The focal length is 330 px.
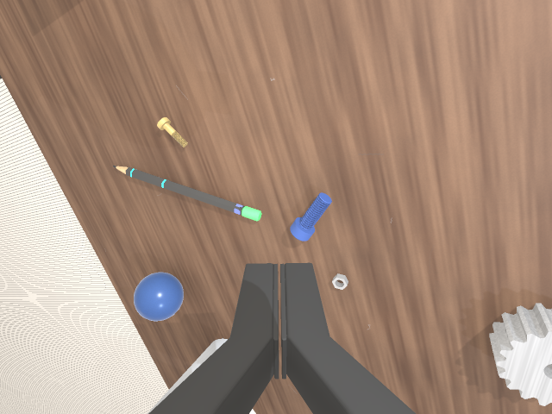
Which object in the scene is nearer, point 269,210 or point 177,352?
point 269,210

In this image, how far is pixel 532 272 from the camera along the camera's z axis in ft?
0.61

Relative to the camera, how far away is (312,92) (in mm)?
192

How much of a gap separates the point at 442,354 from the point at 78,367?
255.6cm

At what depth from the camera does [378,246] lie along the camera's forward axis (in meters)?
0.22

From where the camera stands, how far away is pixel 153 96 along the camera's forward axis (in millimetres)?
235

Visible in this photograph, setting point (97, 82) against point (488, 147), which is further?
point (97, 82)

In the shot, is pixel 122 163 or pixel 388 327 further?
pixel 122 163

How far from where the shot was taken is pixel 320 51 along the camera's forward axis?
182 mm

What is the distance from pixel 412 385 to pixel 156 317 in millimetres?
216

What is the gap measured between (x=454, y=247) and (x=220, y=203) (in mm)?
159

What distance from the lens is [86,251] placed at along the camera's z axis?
1.55 meters

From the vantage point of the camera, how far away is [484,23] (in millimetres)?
151

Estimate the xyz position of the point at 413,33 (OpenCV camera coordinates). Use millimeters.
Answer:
(69, -87, 162)

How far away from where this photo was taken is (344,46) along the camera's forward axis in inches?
6.93

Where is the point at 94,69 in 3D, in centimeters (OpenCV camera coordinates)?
(-13.7, -10.4, 24.5)

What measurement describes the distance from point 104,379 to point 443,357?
238.7 cm

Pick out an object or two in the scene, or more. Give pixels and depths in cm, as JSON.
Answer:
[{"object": "nut", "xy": [338, 284], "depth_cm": 23.9}, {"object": "ball", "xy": [158, 296], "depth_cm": 27.6}, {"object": "bolt", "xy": [308, 221], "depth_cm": 21.5}, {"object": "gear", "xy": [525, 352], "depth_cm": 18.4}, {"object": "pencil", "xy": [192, 193], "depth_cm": 24.9}]
